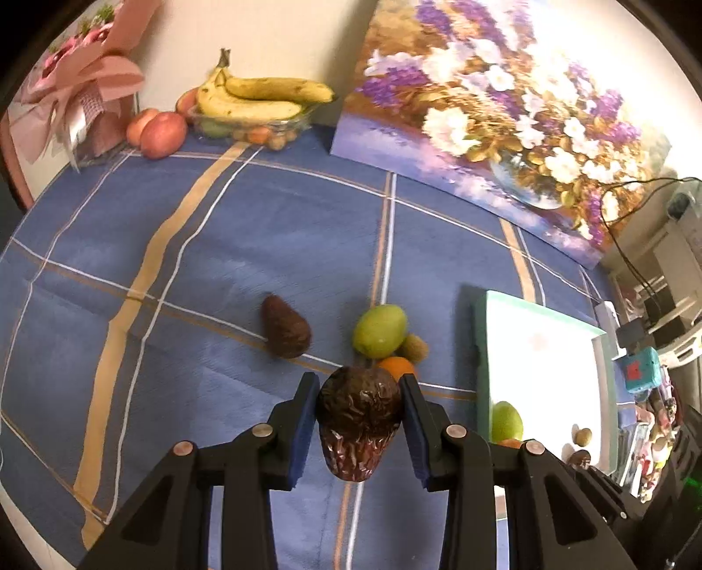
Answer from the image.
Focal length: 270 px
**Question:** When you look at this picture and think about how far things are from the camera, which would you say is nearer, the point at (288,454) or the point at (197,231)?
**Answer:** The point at (288,454).

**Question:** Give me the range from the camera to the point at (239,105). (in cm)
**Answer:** 26.7 centimeters.

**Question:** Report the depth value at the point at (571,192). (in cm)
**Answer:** 31.6 centimeters.

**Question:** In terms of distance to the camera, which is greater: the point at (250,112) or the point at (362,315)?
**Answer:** The point at (250,112).

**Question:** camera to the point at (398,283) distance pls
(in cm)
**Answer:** 26.5 centimeters.

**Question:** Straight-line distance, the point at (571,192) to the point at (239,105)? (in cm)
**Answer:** 53.6 centimeters.

